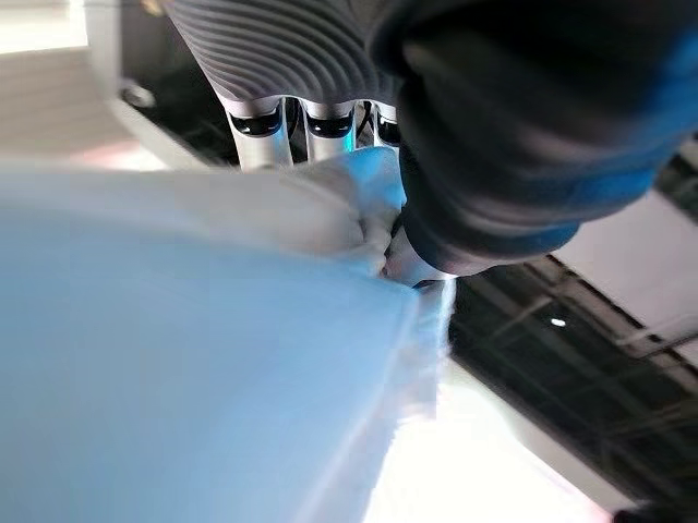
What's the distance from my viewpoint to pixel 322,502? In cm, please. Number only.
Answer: 8.4
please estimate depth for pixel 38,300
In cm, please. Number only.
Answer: 6.9
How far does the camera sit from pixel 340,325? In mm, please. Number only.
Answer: 92
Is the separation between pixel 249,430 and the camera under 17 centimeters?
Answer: yes
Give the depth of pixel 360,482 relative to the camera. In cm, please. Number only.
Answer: 9.3
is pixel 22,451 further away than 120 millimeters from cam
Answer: no
